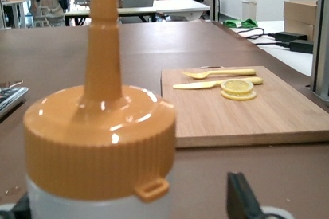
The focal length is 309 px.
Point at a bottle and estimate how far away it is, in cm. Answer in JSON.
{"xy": [99, 138], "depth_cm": 8.9}
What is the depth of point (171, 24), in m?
1.634
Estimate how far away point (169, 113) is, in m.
0.104
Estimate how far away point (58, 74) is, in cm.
75.6
